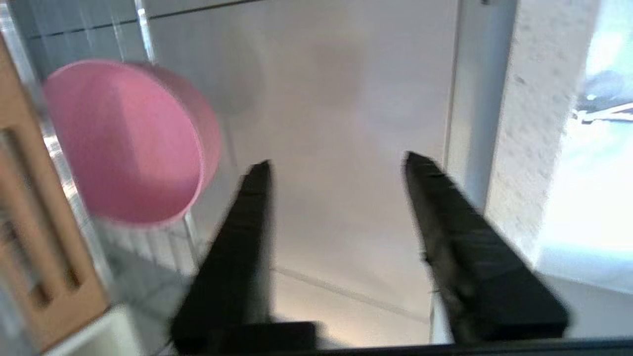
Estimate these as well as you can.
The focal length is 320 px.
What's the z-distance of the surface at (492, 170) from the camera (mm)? 219mm
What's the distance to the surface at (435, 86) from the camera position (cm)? 23.2cm
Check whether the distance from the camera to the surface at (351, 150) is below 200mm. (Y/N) N
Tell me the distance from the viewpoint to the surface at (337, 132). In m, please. 0.294m
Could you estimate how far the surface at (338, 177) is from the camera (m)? 0.315m
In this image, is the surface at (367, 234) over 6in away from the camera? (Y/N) Y
